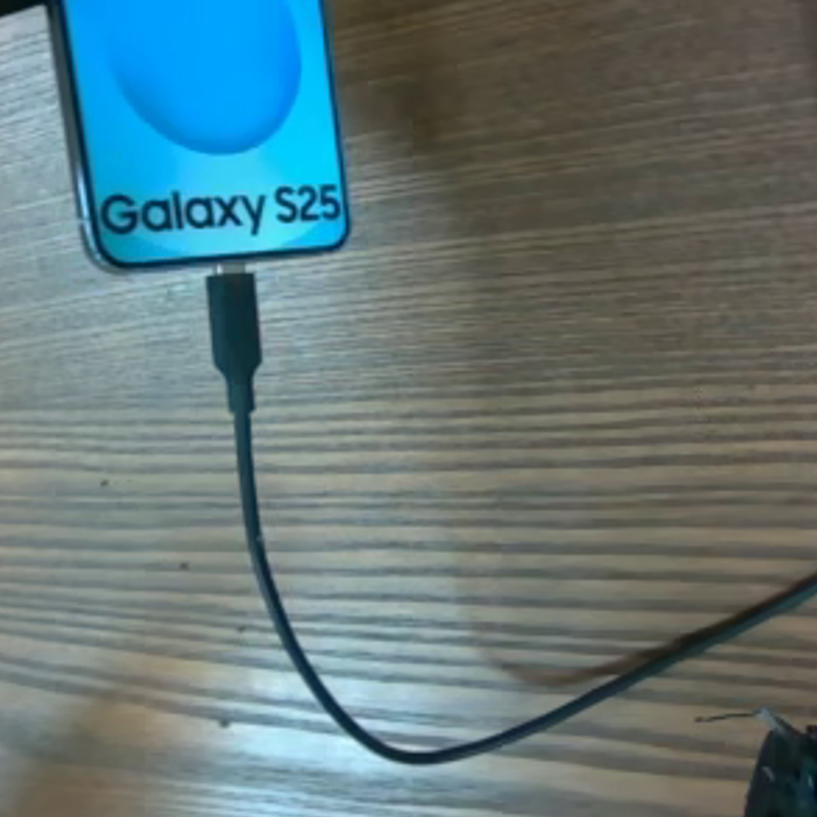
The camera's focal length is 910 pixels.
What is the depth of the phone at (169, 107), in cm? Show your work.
Real span ≈ 6.2 cm
Edges: (67, 120), (333, 88)
Span in the image = √((333 − 67)² + (120 − 88)²) = 268 px
Distance = focal length × real span ÷ span in the image = 910 × 6.2 ÷ 268 = 21.1 cm
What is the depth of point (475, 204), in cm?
26.2
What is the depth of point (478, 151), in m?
0.258
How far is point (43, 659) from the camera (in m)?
0.366
